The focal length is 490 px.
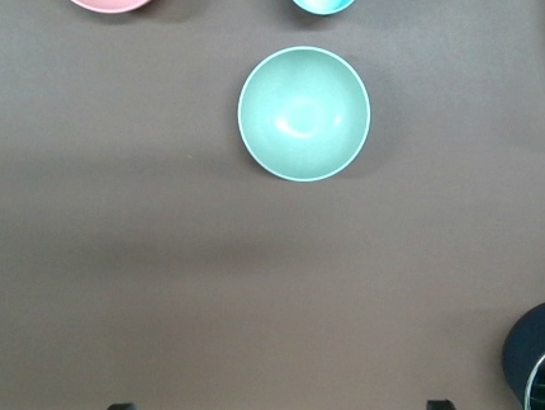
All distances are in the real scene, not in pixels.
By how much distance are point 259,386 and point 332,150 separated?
0.325 metres

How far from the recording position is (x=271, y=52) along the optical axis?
0.547 meters

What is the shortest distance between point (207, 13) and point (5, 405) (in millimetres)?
568

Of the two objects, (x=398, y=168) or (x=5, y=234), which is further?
(x=5, y=234)

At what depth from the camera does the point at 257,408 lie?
64.5cm

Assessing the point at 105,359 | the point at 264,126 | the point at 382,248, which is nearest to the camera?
the point at 264,126

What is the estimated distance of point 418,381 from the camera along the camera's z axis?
61.8 cm

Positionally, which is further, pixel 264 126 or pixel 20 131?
pixel 20 131

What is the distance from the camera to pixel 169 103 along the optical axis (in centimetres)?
56.7

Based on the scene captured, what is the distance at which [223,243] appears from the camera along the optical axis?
59.9cm

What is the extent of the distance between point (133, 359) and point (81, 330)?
0.075 m

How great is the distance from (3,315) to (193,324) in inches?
9.50

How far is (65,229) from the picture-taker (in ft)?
2.003

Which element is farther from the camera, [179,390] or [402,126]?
[179,390]

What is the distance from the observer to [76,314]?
2.081 ft

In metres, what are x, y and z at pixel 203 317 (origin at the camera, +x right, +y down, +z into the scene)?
(-0.086, 0.143, 0.623)

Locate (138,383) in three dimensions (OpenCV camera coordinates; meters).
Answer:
(-0.175, 0.236, 0.650)

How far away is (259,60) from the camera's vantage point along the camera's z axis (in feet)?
1.804

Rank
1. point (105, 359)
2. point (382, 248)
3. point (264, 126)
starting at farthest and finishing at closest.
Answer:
point (105, 359)
point (382, 248)
point (264, 126)

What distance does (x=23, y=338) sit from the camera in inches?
25.50

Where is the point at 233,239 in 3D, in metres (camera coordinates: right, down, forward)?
(-0.045, 0.042, 0.597)

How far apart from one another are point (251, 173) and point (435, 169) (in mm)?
213

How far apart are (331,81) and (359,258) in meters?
0.209
